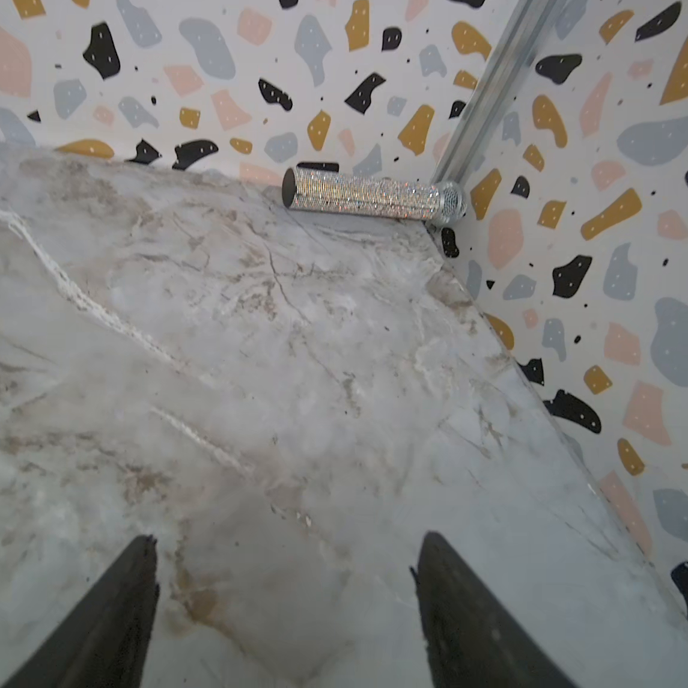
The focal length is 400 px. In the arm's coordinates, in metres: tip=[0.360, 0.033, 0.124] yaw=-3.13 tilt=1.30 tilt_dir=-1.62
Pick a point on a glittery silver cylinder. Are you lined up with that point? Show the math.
Glittery silver cylinder: pixel (369, 195)
Where the gripper would land, going straight down: (224, 658)
Offset right in the image: about 0.111 m
Offset up in the image: about 0.370 m
Image right, in the arm's axes = (cos(yaw), sin(yaw)) = (cos(-3.13), sin(-3.13)) = (-1.000, -0.012)
Image up, in the arm's axes = (-sin(yaw), cos(yaw)) = (0.012, -1.000)
Move = offset right * image right + offset up * image up = 0.111 * (-1.000, -0.012) + 0.370 * (0.012, -1.000) = (-0.107, -0.371) m
Target = tip + move = (0.360, 0.033) + (-0.107, -0.371) = (0.253, -0.338) m
Distance to move = sqrt((-0.107)^2 + (-0.371)^2) = 0.386 m
Lined up (within 0.02 m)? 0.386 >= 0.02, so no
